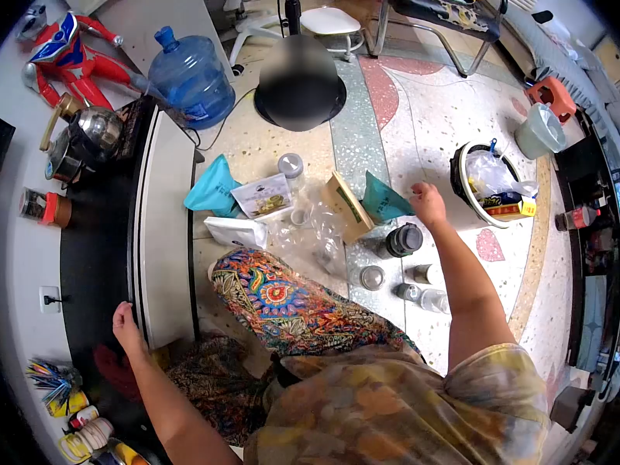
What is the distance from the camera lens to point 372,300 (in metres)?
0.763

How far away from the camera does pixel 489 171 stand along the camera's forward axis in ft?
1.537

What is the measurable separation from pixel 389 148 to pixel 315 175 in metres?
0.319

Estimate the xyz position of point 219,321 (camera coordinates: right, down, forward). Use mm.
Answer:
(-332, 325, 786)

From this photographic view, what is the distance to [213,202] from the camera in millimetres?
647

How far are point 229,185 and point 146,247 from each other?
30.8cm

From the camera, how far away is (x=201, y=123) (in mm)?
862

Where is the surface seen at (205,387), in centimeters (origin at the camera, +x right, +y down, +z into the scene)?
(-20.7, 30.4, 36.3)

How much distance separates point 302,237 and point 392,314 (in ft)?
1.347

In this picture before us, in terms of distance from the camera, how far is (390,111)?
2.907 ft

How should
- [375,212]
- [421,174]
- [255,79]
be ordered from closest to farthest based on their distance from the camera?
[375,212], [421,174], [255,79]

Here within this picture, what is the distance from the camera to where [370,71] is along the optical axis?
0.928 meters

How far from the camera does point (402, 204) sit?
0.593 meters

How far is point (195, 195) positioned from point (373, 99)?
32.42 inches

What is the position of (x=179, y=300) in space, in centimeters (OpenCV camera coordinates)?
(-34.9, 18.0, 55.0)

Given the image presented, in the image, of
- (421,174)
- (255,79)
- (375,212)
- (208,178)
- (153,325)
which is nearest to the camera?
(153,325)

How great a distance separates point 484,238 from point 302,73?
106.6cm

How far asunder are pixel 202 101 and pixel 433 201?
33.84 inches

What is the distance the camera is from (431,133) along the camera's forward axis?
2.841 feet

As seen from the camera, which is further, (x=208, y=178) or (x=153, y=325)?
(x=208, y=178)

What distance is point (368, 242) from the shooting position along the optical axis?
0.792 metres

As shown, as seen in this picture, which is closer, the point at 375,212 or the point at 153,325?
the point at 153,325

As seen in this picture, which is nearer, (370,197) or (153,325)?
(153,325)
